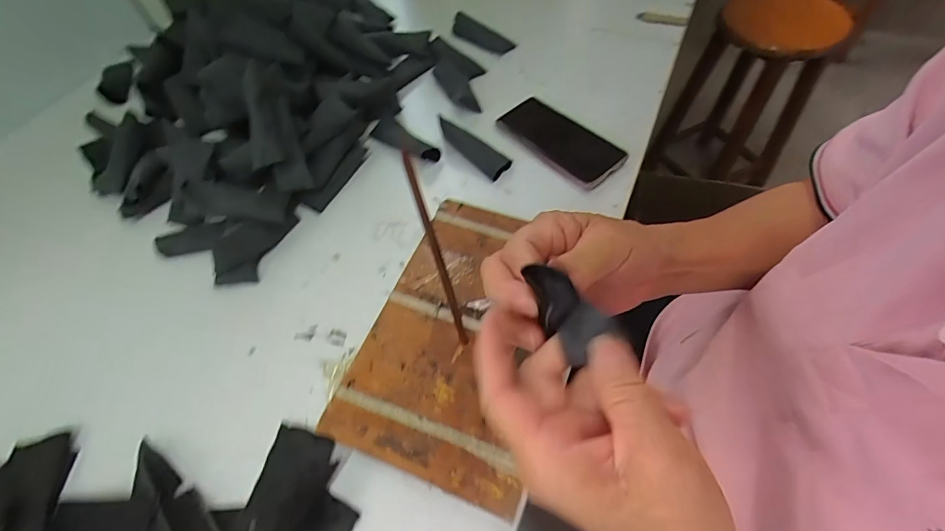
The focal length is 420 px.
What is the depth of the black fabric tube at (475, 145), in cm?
51.3
